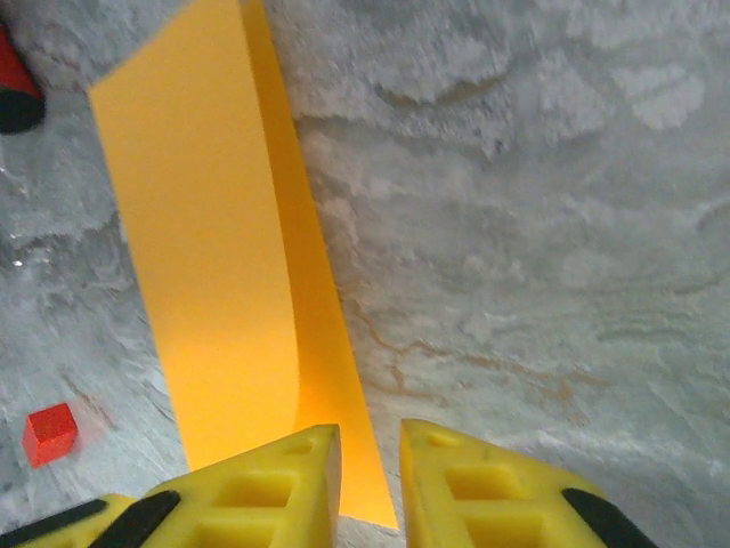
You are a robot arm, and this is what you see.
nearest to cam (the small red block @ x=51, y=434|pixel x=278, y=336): pixel x=278, y=336
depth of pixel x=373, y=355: 0.150 m
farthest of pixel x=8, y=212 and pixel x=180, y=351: pixel x=8, y=212
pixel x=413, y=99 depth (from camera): 0.123 m
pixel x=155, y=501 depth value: 0.063 m
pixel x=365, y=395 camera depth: 0.156 m
